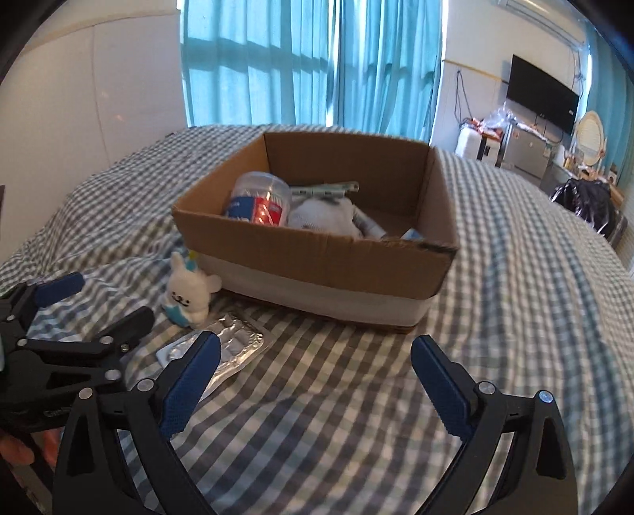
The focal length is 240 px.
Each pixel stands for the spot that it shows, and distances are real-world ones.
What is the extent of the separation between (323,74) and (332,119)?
0.464 meters

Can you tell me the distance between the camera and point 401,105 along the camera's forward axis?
1.749m

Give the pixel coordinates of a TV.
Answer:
[541, 99]

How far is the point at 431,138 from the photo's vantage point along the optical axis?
1734mm

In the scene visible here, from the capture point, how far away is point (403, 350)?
0.643ft

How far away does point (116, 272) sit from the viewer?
0.239 m

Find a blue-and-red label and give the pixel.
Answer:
(259, 202)

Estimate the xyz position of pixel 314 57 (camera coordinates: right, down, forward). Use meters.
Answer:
(-0.014, -1.541, 1.311)

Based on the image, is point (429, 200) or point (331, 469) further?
point (429, 200)

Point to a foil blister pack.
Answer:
(226, 349)

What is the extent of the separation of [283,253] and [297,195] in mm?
119

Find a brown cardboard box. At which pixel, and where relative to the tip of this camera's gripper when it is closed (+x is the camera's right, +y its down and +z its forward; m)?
(317, 262), offset (-0.001, -0.039, 0.025)

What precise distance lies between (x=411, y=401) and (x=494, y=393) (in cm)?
11.5

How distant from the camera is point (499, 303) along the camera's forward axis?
199 mm

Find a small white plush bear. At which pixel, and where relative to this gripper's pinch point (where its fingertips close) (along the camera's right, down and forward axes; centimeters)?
(190, 293), offset (-11.2, -1.3, 6.5)

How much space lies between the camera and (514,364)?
0.151m

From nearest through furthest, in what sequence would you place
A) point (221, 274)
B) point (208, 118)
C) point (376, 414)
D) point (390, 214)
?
point (376, 414), point (221, 274), point (390, 214), point (208, 118)

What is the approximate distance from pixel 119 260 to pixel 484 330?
450 millimetres

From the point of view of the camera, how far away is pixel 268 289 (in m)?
0.201

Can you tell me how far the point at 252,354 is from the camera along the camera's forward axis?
192 mm

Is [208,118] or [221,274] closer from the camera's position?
[221,274]

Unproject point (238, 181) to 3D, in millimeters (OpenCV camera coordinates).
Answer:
(-79, -86, 229)
